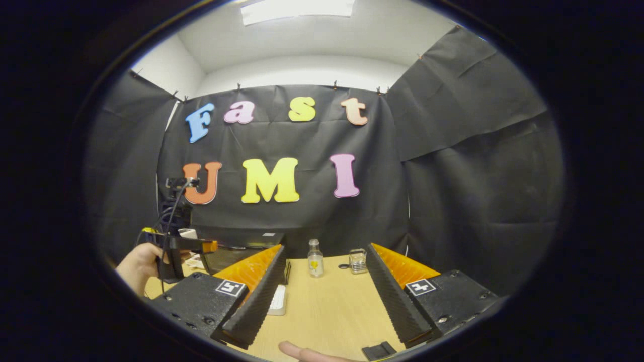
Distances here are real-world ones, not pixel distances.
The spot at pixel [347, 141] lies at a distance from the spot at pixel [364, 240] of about 0.750 m.
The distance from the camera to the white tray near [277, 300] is 0.345 m.
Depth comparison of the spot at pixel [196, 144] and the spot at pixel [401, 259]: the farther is the spot at pixel [196, 144].
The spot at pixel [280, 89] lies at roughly 1.038 m from the camera.
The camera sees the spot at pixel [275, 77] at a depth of 1.099 m.
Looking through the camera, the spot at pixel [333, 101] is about 1.085 m away.
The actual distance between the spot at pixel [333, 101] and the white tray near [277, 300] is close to 1.351 m.
